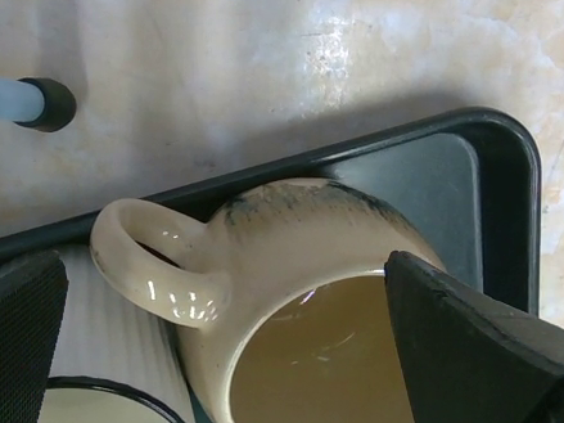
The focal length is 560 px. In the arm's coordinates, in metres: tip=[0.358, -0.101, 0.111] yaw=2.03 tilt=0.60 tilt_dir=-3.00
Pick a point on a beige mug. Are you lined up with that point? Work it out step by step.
Beige mug: pixel (270, 291)
Where the gripper would land if it went straight down: (186, 190)
Offset right in the picture ≈ 0.016 m
Offset up in the picture ≈ -0.015 m
Picture right, in the arm's axes = (cos(yaw), sin(yaw)) = (cos(2.03), sin(2.03)) = (-0.443, 0.896)
Picture up, in the arm's axes = (-sin(yaw), cos(yaw)) = (-0.896, -0.443)
Move = offset right * picture right + offset up * picture up = 0.016 * (-0.443, 0.896) + (-0.015) * (-0.896, -0.443) = (0.006, 0.021) m
Goal = tip + move = (0.358, -0.101) + (0.006, 0.021) = (0.364, -0.080) m
Length of the move = sqrt(0.006^2 + 0.021^2) = 0.022 m
Lined up (within 0.02 m)? 0.022 >= 0.02, so no
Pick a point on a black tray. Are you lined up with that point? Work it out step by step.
Black tray: pixel (449, 167)
Where the gripper would land if it went straight down: (186, 190)
Offset right in the picture ≈ 0.128 m
Offset up in the picture ≈ -0.002 m
Picture right, in the arm's axes = (cos(yaw), sin(yaw)) = (cos(2.03), sin(2.03)) = (-0.443, 0.896)
Picture up, in the arm's axes = (-sin(yaw), cos(yaw)) = (-0.896, -0.443)
Move = offset right * picture right + offset up * picture up = 0.128 * (-0.443, 0.896) + (-0.002) * (-0.896, -0.443) = (-0.055, 0.116) m
Goal = tip + move = (0.358, -0.101) + (-0.055, 0.116) = (0.303, 0.015) m
Length of the move = sqrt((-0.055)^2 + 0.116^2) = 0.128 m
Lined up (within 0.02 m)? 0.128 >= 0.02, so no
